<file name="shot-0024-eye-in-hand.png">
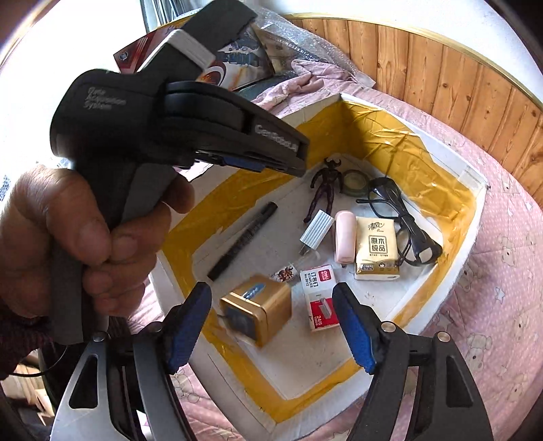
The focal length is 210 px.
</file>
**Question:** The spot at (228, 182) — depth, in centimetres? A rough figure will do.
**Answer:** ~23 cm

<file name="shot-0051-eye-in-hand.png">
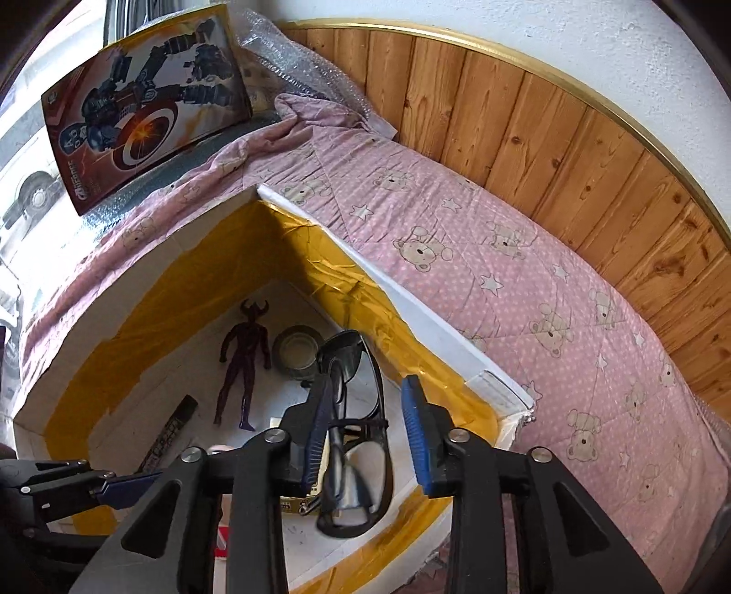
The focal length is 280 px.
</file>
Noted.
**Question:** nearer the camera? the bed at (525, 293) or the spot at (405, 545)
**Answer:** The spot at (405, 545)

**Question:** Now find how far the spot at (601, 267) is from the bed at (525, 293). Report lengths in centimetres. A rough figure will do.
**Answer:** ~18 cm

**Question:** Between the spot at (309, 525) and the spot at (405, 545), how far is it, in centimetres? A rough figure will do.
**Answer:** ~11 cm

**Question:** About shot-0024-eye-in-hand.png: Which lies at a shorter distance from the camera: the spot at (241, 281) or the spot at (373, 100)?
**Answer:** The spot at (241, 281)

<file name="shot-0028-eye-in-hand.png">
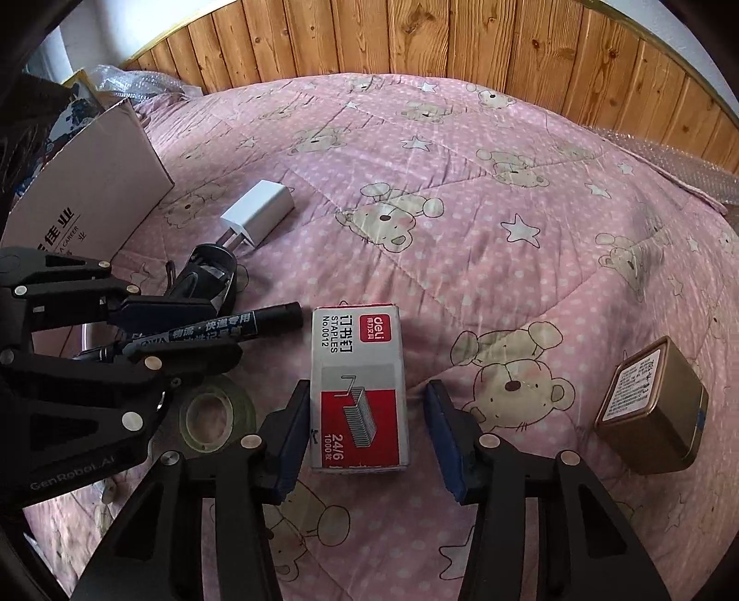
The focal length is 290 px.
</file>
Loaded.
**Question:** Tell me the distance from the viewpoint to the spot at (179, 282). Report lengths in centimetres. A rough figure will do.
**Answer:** ~13 cm

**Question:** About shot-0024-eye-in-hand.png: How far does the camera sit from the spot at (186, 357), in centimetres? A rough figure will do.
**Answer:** ~8 cm

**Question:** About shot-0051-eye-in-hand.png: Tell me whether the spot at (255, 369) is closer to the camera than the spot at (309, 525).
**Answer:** No

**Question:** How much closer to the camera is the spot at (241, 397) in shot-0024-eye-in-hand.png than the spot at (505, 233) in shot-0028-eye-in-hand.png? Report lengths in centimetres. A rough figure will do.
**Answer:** 5 cm

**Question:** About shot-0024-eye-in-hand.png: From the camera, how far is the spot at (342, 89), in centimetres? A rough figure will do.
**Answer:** ~44 cm

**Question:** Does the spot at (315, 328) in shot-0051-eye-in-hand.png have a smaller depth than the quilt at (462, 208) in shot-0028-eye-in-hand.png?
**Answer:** No

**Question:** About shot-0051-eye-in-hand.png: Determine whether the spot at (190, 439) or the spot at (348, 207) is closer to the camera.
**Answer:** The spot at (190, 439)

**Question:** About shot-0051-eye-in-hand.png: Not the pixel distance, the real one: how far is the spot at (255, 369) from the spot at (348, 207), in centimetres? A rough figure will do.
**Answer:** ~22 cm

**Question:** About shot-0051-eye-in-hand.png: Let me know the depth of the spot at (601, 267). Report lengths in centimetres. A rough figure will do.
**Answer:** ~32 cm

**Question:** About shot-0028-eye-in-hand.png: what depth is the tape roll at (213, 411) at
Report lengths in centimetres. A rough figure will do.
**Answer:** ~12 cm

